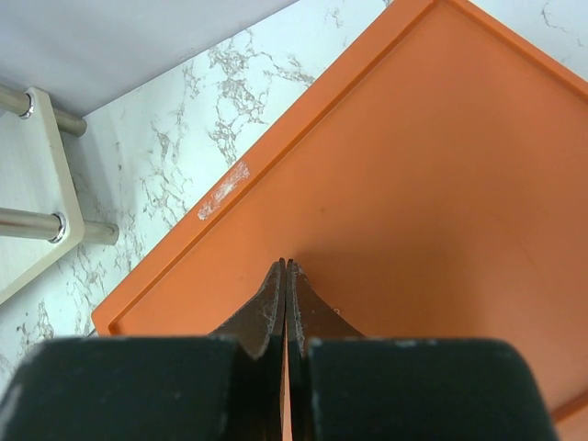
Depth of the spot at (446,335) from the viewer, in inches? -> 5.4
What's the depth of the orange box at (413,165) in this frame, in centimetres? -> 14.9
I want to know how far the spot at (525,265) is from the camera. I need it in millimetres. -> 130
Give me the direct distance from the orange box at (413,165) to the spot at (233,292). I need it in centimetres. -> 9.8
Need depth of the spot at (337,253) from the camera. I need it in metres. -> 0.155
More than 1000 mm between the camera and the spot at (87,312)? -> No.
